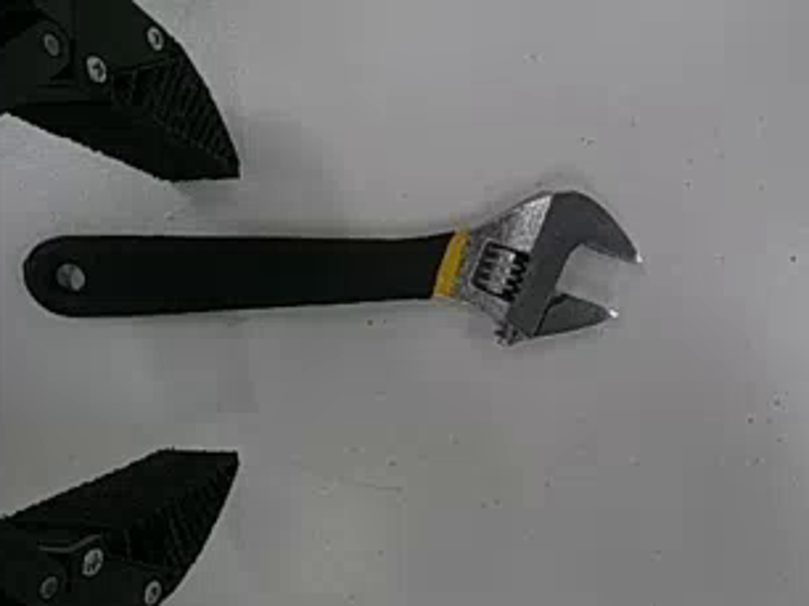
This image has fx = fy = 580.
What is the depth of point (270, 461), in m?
0.20
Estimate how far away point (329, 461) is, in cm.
19.7
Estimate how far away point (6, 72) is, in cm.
9.8
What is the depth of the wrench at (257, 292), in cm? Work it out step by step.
True size ≈ 19.0 cm
Edges: (51, 311), (639, 258)
Size in pixels = √((639 − 51)² + (311 − 258)²) = 590 px
Depth = focal length × true size ÷ size in pixels = 580 × 19.0 ÷ 590 = 18.7 cm
